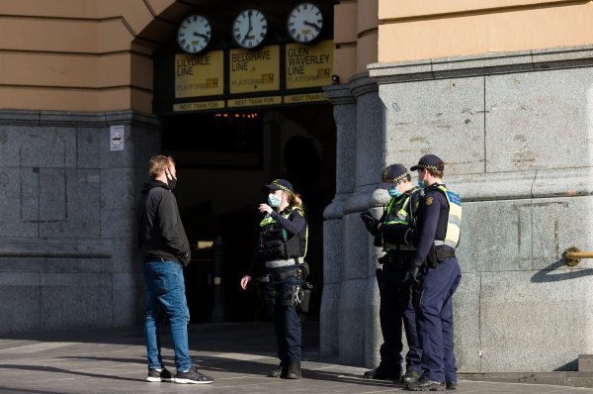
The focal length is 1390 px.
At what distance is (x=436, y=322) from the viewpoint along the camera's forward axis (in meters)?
10.7

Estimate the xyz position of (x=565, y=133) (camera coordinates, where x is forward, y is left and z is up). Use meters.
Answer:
(11.81, -2.29, 0.54)

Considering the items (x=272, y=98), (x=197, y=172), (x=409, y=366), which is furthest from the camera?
(x=197, y=172)

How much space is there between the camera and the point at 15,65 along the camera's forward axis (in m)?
17.8

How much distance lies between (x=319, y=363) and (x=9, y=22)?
23.8 ft

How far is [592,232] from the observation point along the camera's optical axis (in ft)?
38.0

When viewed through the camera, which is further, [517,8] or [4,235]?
[4,235]

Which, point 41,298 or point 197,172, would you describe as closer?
point 41,298

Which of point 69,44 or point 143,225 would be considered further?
point 69,44

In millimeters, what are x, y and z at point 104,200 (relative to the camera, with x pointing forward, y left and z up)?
(18094, 2505, -45)

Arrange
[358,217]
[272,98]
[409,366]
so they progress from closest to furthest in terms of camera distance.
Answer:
[409,366] < [358,217] < [272,98]

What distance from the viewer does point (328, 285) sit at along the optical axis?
1377 centimetres

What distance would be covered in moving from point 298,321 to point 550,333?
83.0 inches

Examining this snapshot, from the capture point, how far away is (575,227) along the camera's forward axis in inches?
458

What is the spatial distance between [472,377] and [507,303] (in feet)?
2.28

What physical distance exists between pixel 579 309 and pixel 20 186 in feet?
28.4

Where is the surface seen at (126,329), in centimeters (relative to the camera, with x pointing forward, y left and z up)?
(1748, 215, -166)

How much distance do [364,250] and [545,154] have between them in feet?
6.60

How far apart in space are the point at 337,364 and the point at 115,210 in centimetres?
602

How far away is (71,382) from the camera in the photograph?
1090cm

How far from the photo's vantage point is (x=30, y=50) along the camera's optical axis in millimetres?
17828

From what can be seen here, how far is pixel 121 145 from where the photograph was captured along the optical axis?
18016 millimetres

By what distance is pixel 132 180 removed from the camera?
18031 mm
